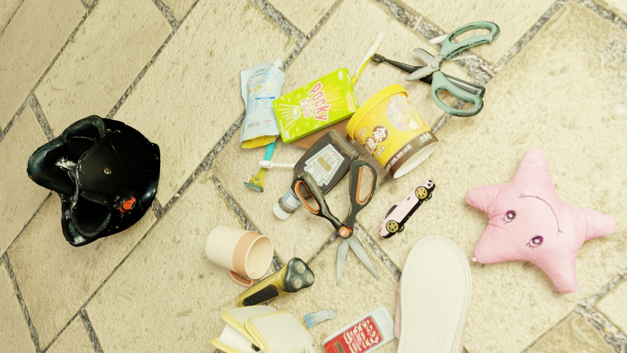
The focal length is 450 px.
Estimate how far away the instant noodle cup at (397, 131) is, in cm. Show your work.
Opposite edges: (365, 101), (424, 160)
Physical size across the view ≈ 13.7 cm
Apparent size = √((424 - 365)² + (160 - 101)²) = 83 px
Depth = focal length · physical size / apparent size = 450 · 13.7 / 83 = 74.3 cm
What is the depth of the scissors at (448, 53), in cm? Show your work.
Opposite edges: (477, 21), (456, 116)
Physical size across the view ≈ 15.7 cm
Apparent size = √((477 - 456)² + (116 - 21)²) = 97 px
Depth = focal length · physical size / apparent size = 450 · 15.7 / 97 = 72.8 cm
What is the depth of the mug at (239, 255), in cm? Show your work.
Opposite edges: (205, 243), (271, 263)
Physical size across the view ≈ 13.2 cm
Apparent size = √((271 - 205)² + (263 - 243)²) = 69 px
Depth = focal length · physical size / apparent size = 450 · 13.2 / 69 = 86.1 cm
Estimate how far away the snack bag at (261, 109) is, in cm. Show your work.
Opposite edges: (262, 63), (261, 145)
Physical size across the view ≈ 16.7 cm
Apparent size = √((262 - 261)² + (145 - 63)²) = 82 px
Depth = focal length · physical size / apparent size = 450 · 16.7 / 82 = 91.6 cm
